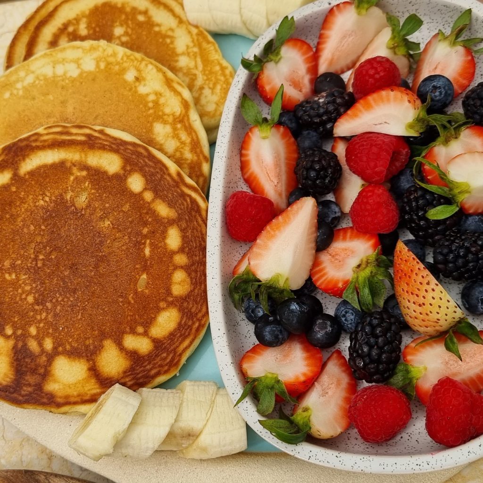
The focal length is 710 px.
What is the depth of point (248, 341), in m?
0.301
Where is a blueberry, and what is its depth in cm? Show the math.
Position in the image: (294, 315)
Opposite edges: (281, 302), (307, 328)
Span in the image = √((307 - 281)² + (328 - 302)²) = 37 px
True span ≈ 1.5 cm
Depth = focal length · true span / span in the image = 710 · 1.5 / 37 = 28.8 cm
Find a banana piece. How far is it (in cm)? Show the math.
Position in the image: (105, 422)
Opposite edges: (80, 453), (131, 390)
Span in the image = √((131 - 80)² + (453 - 390)²) = 81 px
True span ≈ 3.3 cm
Depth = focal length · true span / span in the image = 710 · 3.3 / 81 = 28.9 cm
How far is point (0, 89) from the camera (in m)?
0.315
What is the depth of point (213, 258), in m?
0.295
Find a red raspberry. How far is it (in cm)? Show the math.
Position in the image: (379, 412)
Opposite edges: (349, 419), (410, 405)
Span in the image = √((410 - 349)² + (419 - 405)²) = 63 px
True span ≈ 2.3 cm
Depth = focal length · true span / span in the image = 710 · 2.3 / 63 = 25.9 cm
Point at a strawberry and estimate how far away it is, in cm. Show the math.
Position in the image: (268, 154)
Opposite edges: (245, 95), (278, 213)
Span in the image = √((278 - 245)² + (213 - 95)²) = 123 px
True span ≈ 5.1 cm
Depth = focal length · true span / span in the image = 710 · 5.1 / 123 = 29.4 cm
